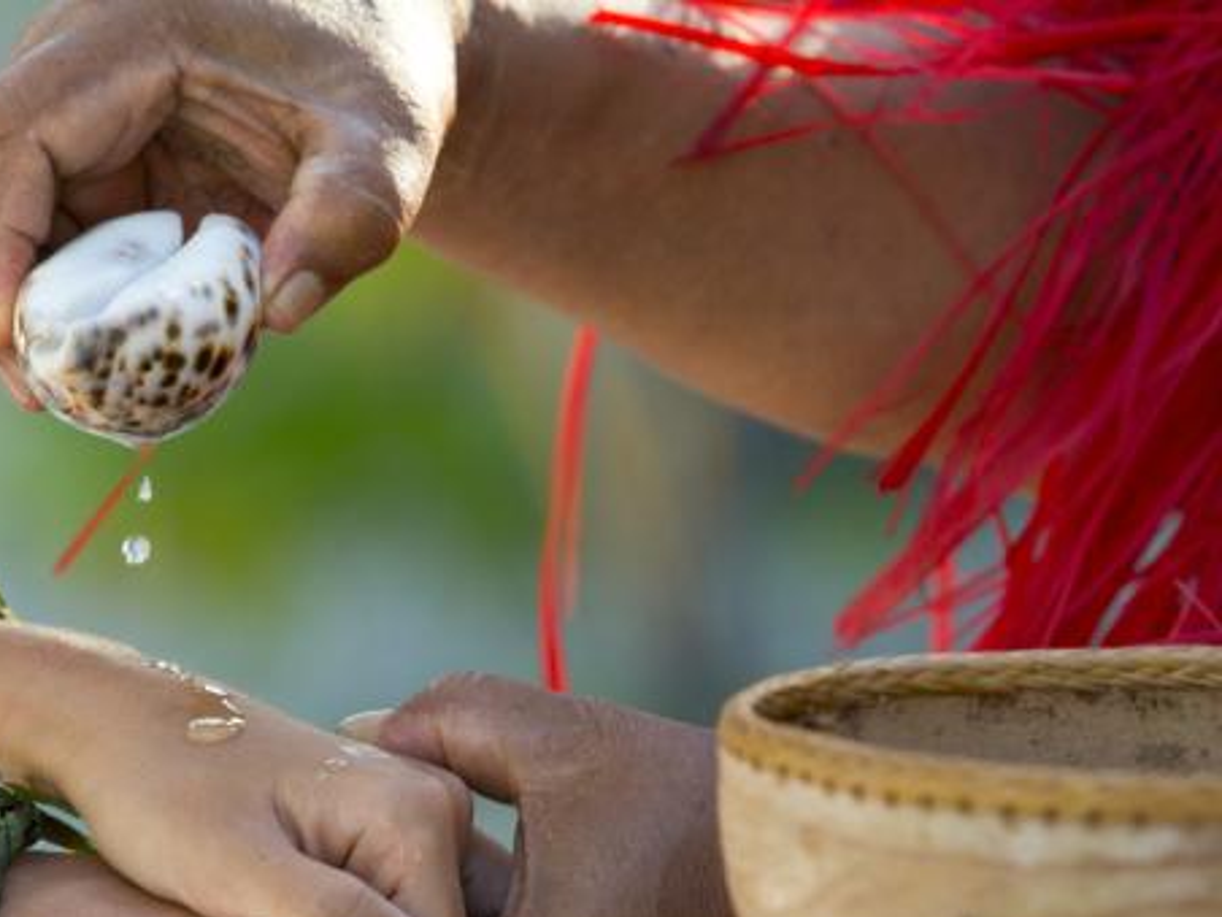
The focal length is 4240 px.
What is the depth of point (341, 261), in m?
1.032
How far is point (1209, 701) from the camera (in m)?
0.891
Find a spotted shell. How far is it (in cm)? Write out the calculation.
Pixel: (141, 325)
Edge pixels: (31, 385), (258, 258)
Apparent span = sqrt((258 - 31)^2 + (385 - 258)^2) = 260 px
Actual span: about 6.3 cm
Depth = focal length * actual span / apparent span = 4240 * 6.3 / 260 = 102.7 cm
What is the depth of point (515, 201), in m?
1.339
